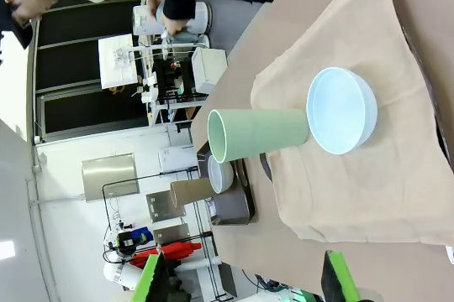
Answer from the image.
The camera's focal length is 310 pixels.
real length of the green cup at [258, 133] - 17 centimeters
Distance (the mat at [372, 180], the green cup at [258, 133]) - 18 centimeters
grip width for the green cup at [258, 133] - 7 centimeters
